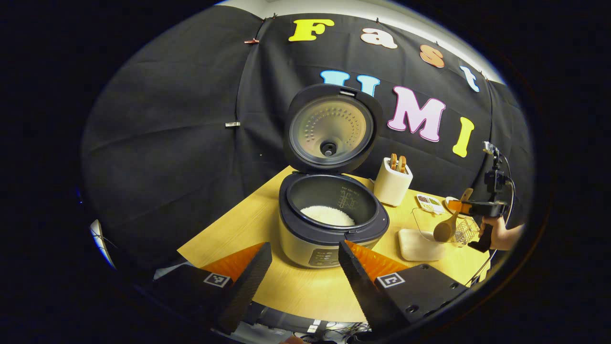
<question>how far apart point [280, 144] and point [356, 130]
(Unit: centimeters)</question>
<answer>around 59.9 cm</answer>
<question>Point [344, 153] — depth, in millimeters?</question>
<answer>around 391 mm</answer>
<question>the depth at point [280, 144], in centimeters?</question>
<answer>around 87.4 cm</answer>
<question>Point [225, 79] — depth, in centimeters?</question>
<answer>around 60.7 cm</answer>
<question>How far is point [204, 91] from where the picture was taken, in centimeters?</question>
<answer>around 53.1 cm</answer>
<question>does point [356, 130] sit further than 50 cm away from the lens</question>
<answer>no</answer>
